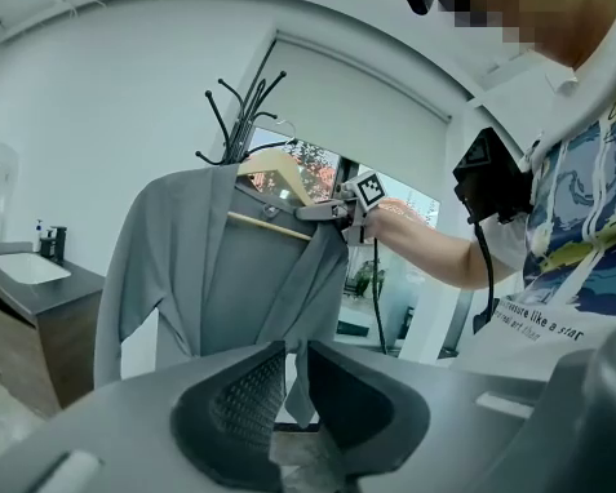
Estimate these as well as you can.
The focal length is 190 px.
What's the distance to the spot at pixel (322,72) from the camera position? Answer in a sentence.
Answer: The camera sees the spot at pixel (322,72) at a depth of 105 cm.
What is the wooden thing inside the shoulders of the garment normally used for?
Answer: Hanging up clothes
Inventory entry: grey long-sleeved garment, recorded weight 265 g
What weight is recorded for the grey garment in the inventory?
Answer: 265 g
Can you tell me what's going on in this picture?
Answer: A person uses a hand-held gripper to hold a grey garment on a wooden hanger near a black coat stand, in a bright room with a sink and a window.
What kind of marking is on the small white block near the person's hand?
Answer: It has a black and white square pattern, like a printed tracking marker.
Quick check: how far is the spot at pixel (425,105) from the rack at (246,115)? Answer in a sentence.
Answer: As the crow flies, the spot at pixel (425,105) to the rack at (246,115) is 149 cm.
